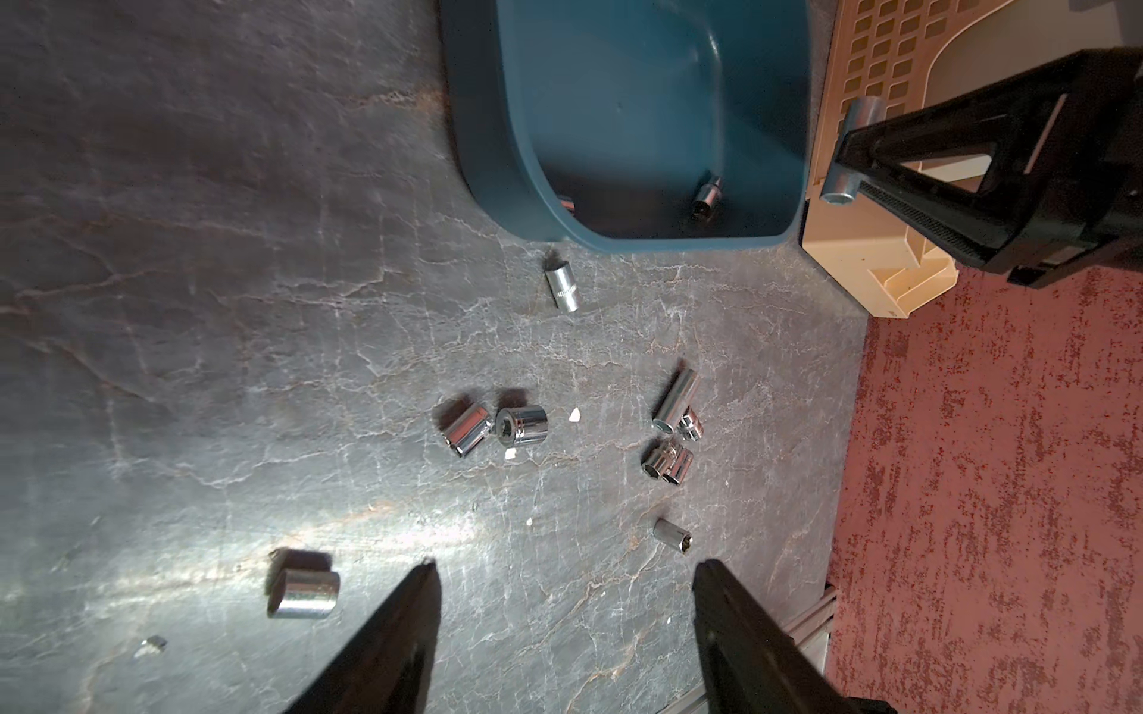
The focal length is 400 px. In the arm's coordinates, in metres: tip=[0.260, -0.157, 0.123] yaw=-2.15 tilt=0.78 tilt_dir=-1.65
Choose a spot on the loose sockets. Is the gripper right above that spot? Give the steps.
Loose sockets: at (522, 426)
Where the gripper would land: (399, 450)
Error right in the picture: about 0.054 m
Error up in the picture: about 0.004 m
Picture right, in the arm's axes = (cos(yaw), sin(yaw)) = (cos(-2.15), sin(-2.15)) = (-0.547, -0.837)
Picture up, in the arm's axes = (-sin(yaw), cos(yaw)) = (0.837, -0.547)
Move = error right * picture right + error up * picture up = 0.054 * (-0.547, -0.837) + 0.004 * (0.837, -0.547) = (-0.026, -0.047) m
New position = tip + move = (0.260, -0.157) + (-0.026, -0.047) = (0.234, -0.204) m
Distance to move = sqrt((-0.026)^2 + (-0.047)^2) = 0.054 m
Lined up (within 0.02 m)? 0.054 >= 0.02, so no
